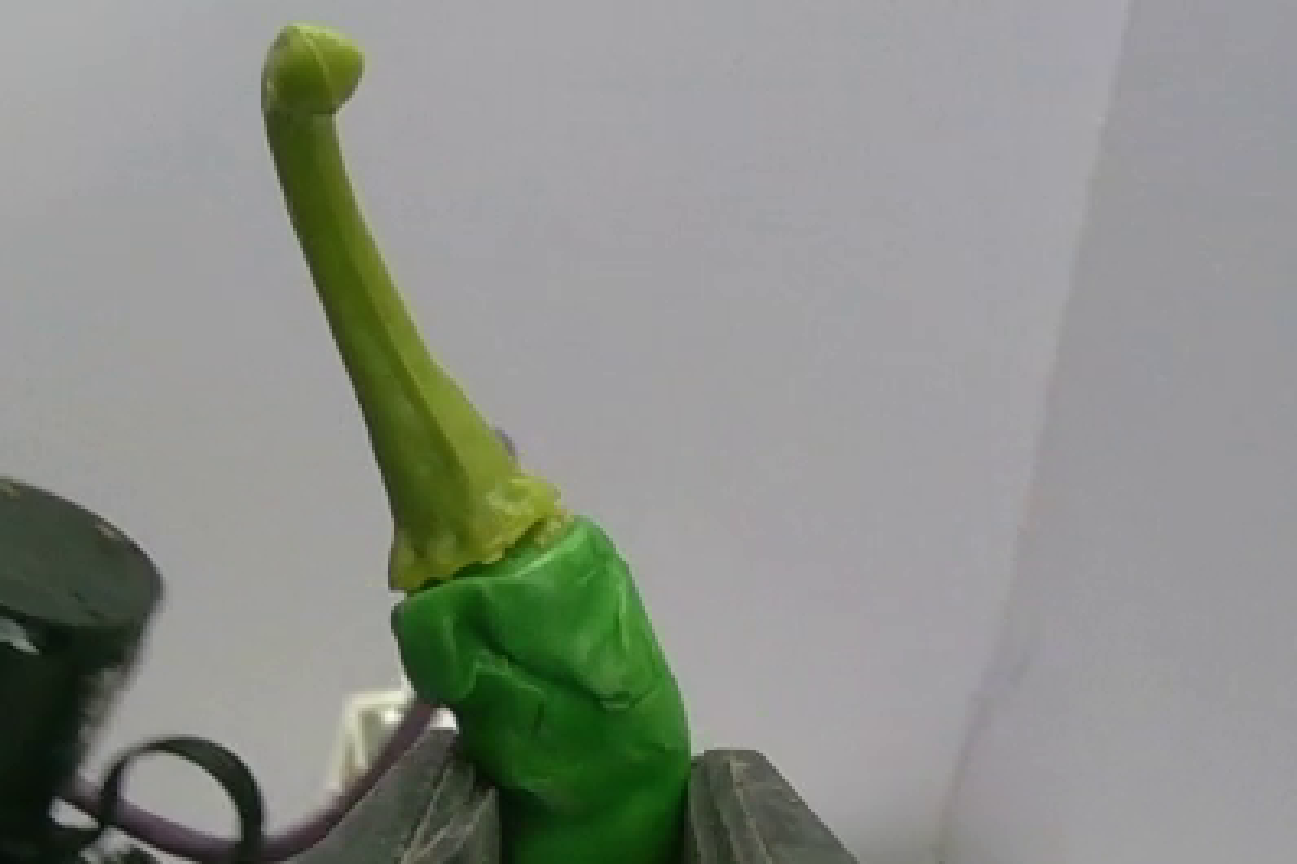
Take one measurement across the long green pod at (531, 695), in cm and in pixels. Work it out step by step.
Actual size ≈ 1.9 cm
Edge pixels: (458, 722), (661, 650)
Size in pixels = √((661 − 458)² + (722 − 650)²) = 215 px
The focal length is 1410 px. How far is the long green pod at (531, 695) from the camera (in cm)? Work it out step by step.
Distance from the camera = focal length × actual size / size in pixels = 1410 × 1.9 / 215 = 12.5 cm
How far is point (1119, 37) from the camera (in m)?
0.79
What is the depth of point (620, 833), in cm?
12.7
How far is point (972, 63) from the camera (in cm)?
74.8
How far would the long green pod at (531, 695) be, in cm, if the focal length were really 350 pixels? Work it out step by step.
Distance from the camera = focal length × actual size / size in pixels = 350 × 1.9 / 215 = 3.1 cm
